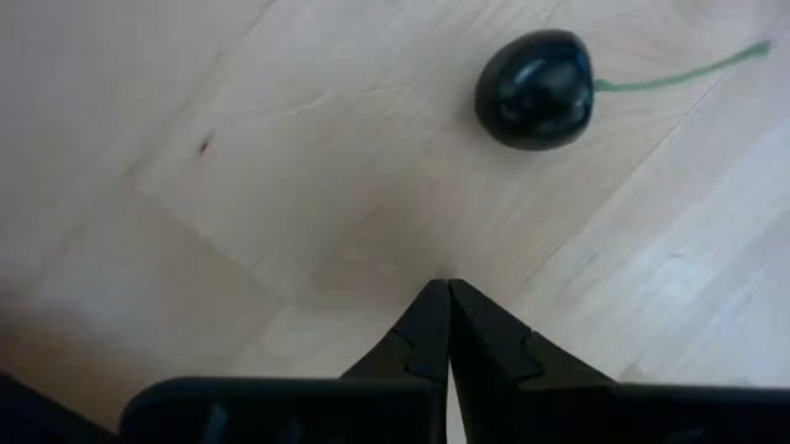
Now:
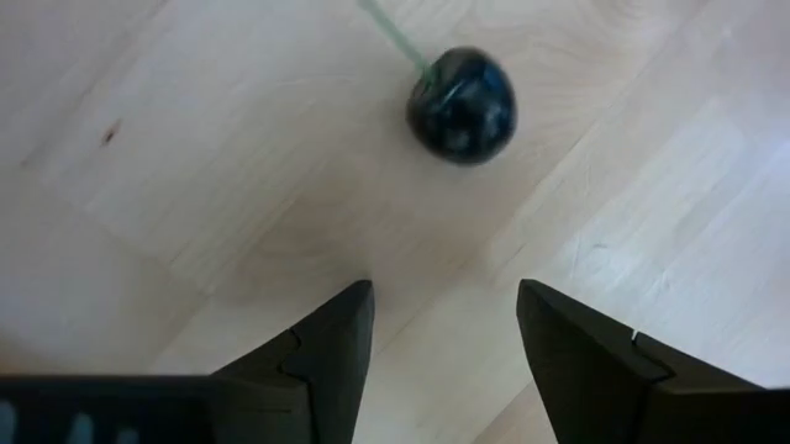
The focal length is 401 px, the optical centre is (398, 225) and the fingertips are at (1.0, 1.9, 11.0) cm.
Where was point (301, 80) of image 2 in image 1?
[382, 89]
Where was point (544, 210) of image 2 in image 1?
[620, 217]
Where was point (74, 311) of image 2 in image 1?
[164, 313]
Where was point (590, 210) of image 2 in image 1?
[667, 218]
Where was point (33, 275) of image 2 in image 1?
[130, 278]
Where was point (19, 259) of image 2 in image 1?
[119, 262]
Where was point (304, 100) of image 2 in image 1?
[384, 108]
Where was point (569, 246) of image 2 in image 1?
[644, 254]
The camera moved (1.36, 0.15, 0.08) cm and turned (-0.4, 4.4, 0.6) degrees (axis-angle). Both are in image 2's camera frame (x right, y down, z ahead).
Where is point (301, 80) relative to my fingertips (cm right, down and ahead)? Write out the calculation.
Same point in image 1: (382, 89)
Lens distortion: small
Corrected for the turn = (382, 89) rotated by (0.4, -4.4, -0.6) degrees = (349, 85)
Shift in x = 349 - 301 = 48 px
Pixels from centre = 349 - 398 = -49 px
Depth = (focal length * move right - pixels from centre * move ahead) / shift = (401 * 1.36 - (-49) * 0.08) / 48 = (545.36 - (-3.92)) / 48 = 549.28 / 48 = 11.4 cm
Right of the camera = (x - centre x) * depth / focal length = (301 - 398) * 11.4 / 401 = -2.8 cm
Down from the camera = (y - centre y) * depth / focal length = (80 - 225) * 11.4 / 401 = -4.1 cm
Offset = (right, down, depth) - fingertips = (-2.8, -4.1, 11.4) - (1.0, 1.9, 11.0) = (-3.8, -6.0, 0.4) cm
Between the fingers? no
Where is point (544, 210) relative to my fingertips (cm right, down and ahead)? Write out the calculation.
Same point in image 1: (620, 217)
Lens distortion: small
Corrected for the turn = (620, 217) rotated by (0.4, -4.4, -0.6) degrees = (581, 212)
Shift in x = 581 - 544 = 37 px
Pixels from centre = 581 - 398 = 183 px
Depth = (focal length * move right - pixels from centre * move ahead) / shift = (401 * 1.36 - 183 * 0.08) / 37 = (545.36 - 14.64) / 37 = 530.72 / 37 = 14.3 cm
Right of the camera = (x - centre x) * depth / focal length = (544 - 398) * 14.3 / 401 = 5.2 cm
Down from the camera = (y - centre y) * depth / focal length = (210 - 225) * 14.3 / 401 = -0.5 cm
Offset = (right, down, depth) - fingertips = (5.2, -0.5, 14.3) - (1.0, 1.9, 11.0) = (4.2, -2.4, 3.3) cm
Between the fingers? no
